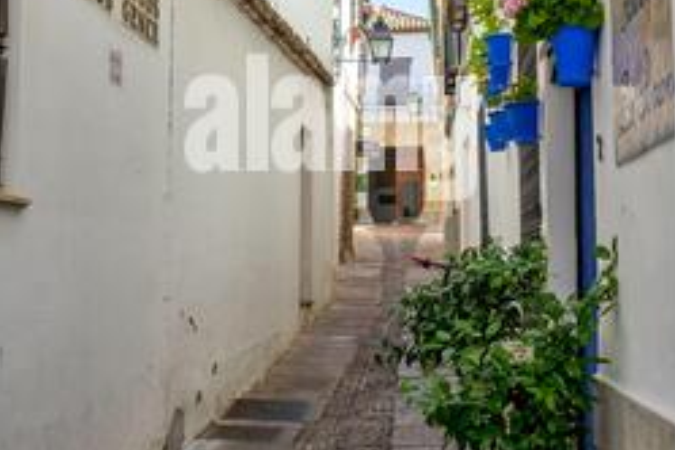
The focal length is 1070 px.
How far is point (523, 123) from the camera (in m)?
6.402
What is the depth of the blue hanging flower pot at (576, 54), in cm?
432.0
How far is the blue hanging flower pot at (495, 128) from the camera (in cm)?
665.2
